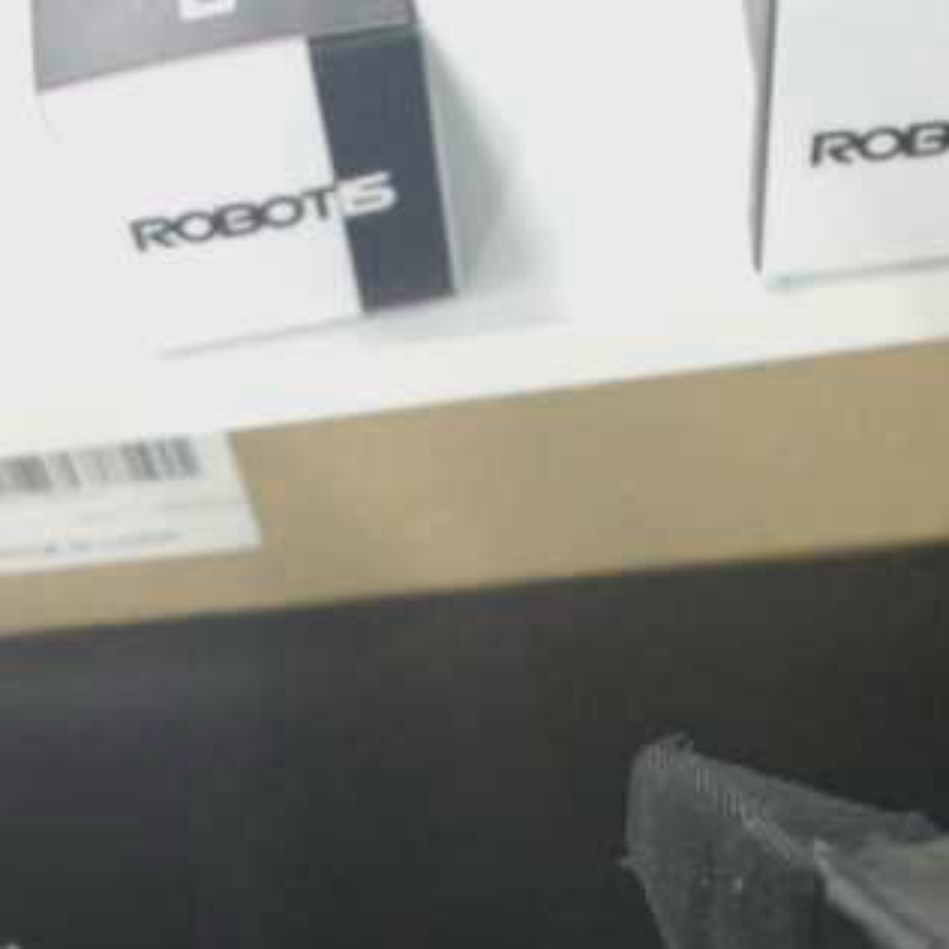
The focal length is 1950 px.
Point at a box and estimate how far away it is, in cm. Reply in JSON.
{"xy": [247, 136], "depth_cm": 24.5}
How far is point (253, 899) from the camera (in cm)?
36.3
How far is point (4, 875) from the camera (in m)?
0.373
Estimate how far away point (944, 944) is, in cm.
10.0
